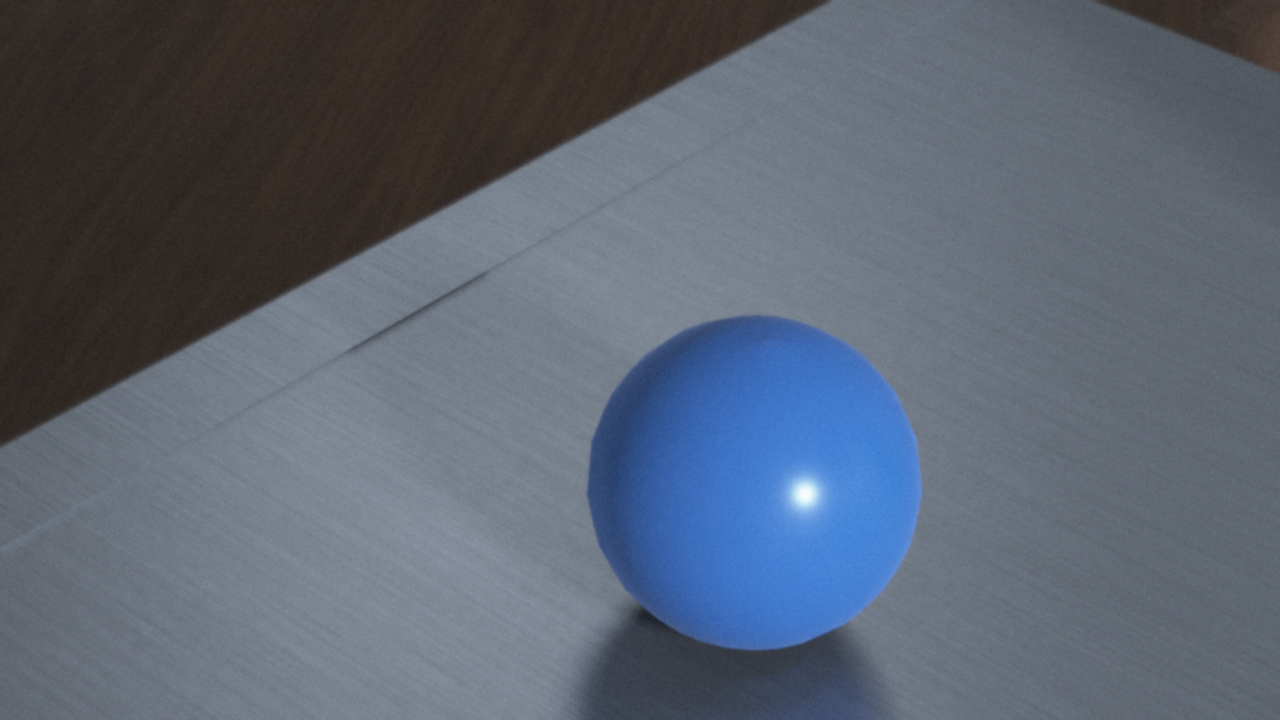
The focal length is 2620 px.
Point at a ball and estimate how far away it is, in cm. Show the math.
Pixel: (754, 482)
Edges: (636, 364), (871, 599)
Apparent size = √((871 - 636)² + (599 - 364)²) = 332 px
Actual size ≈ 4.2 cm
Distance from the camera = focal length · actual size / apparent size = 2620 · 4.2 / 332 = 33.1 cm
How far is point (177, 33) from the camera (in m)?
3.01
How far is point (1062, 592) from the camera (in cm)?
35.7
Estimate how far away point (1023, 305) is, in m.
0.42
